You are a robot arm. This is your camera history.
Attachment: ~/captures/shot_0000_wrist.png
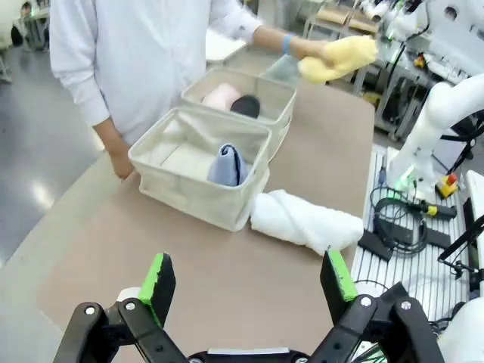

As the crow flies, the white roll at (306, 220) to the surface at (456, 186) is 84.1 cm.
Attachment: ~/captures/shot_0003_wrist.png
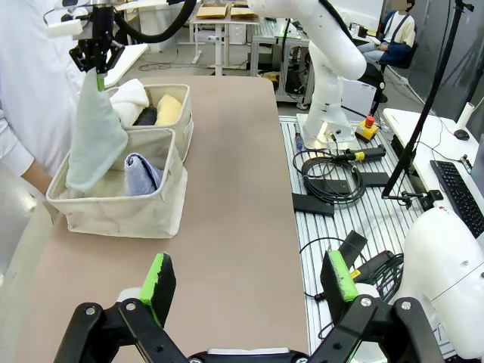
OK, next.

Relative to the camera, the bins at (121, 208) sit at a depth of 49.7 cm.
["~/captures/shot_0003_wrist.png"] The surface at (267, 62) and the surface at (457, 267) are 298.6 cm apart.
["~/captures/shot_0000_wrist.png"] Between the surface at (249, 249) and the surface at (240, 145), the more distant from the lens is the surface at (240, 145).
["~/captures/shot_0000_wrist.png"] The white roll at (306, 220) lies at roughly 54.4 cm from the camera.
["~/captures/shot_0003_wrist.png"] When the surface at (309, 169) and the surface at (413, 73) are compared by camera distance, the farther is the surface at (413, 73).
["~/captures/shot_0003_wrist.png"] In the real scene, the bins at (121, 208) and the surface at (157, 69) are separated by 345.0 cm, point to point.
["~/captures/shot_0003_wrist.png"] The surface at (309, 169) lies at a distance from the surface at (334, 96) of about 28.6 cm.
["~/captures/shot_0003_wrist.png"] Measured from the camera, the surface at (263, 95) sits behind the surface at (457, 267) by 73.5 cm.
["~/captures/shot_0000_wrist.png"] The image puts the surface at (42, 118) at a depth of 223.0 cm.
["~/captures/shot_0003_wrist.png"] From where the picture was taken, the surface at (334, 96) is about 92.3 cm away.
